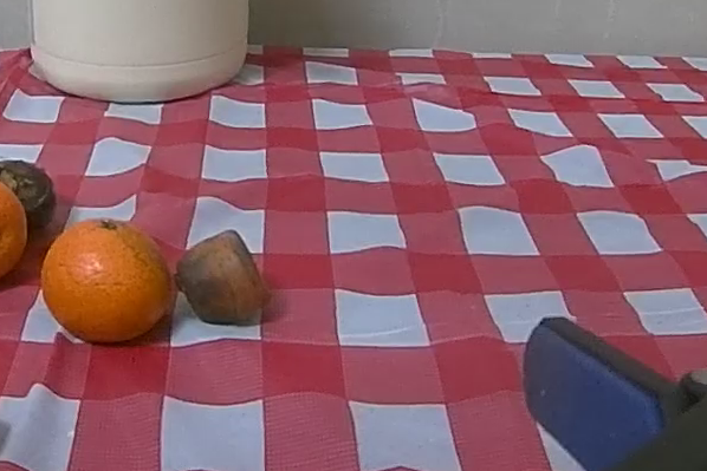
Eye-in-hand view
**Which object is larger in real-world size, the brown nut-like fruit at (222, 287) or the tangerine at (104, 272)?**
the tangerine

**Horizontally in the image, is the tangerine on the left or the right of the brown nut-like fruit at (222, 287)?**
left

